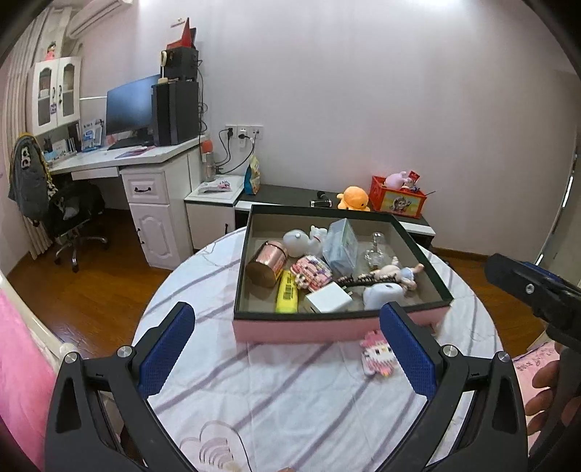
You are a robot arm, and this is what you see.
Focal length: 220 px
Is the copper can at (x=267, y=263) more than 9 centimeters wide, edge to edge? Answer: no
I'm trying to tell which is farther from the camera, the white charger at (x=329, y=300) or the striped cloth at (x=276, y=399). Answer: Out of the white charger at (x=329, y=300) and the striped cloth at (x=276, y=399), the one further from the camera is the white charger.
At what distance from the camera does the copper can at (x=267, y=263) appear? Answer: In this image, the depth of the copper can at (x=267, y=263) is roughly 28.3 centimeters.
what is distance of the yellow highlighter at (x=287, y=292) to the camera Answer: In camera coordinates, the yellow highlighter at (x=287, y=292) has a depth of 28.0 centimeters.
